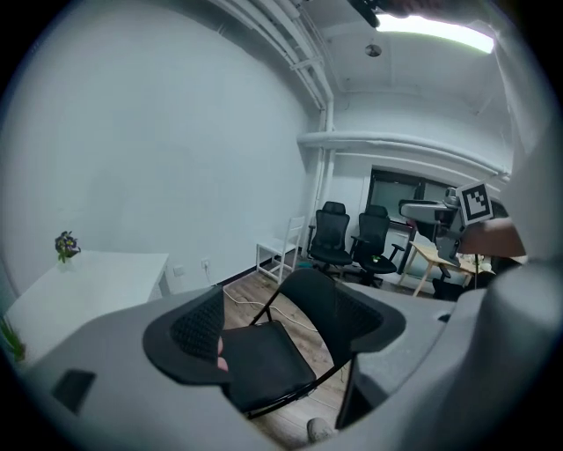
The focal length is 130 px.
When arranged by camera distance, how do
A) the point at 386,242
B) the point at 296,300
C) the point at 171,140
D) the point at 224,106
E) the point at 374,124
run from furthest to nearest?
the point at 386,242
the point at 374,124
the point at 224,106
the point at 171,140
the point at 296,300

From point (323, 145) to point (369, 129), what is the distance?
33.41 inches

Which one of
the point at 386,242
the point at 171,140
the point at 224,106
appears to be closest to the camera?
the point at 171,140

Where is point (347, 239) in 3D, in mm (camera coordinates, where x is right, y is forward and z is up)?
(1207, 2175, -272)

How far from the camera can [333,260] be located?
1432mm

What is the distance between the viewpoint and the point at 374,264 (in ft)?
4.83

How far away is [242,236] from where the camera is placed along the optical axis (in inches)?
59.41

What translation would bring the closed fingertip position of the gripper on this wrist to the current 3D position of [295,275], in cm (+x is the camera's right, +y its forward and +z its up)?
(6.6, 49.9, -19.5)

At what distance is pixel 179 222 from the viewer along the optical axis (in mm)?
905

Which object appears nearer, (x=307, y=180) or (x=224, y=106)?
(x=224, y=106)

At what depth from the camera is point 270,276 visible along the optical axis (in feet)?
5.83

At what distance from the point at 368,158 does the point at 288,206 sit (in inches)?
64.47

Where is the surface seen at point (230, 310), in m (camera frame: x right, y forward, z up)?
(-0.481, 1.094, -0.838)

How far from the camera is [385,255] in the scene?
6.833 ft

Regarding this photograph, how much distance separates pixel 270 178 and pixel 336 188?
126.6 cm

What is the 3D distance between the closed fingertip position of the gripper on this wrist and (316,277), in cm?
48.0

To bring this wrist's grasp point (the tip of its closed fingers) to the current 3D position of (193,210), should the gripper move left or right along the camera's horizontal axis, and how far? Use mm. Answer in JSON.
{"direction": "left", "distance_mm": 722}

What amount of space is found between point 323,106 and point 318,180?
1.36 meters

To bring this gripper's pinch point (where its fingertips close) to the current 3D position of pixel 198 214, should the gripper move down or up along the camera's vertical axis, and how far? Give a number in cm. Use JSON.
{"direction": "up", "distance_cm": 13.4}

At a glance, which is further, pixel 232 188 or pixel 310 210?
pixel 310 210

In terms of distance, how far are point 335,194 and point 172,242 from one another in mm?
2402

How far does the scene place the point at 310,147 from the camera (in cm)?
234.8

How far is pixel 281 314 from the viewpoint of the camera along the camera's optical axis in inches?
45.13

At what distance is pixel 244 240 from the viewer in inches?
61.29

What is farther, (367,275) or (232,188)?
(367,275)

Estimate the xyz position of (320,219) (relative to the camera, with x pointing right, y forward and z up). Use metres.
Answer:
(0.653, 2.054, 0.065)

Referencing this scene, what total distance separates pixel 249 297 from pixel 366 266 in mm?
1467
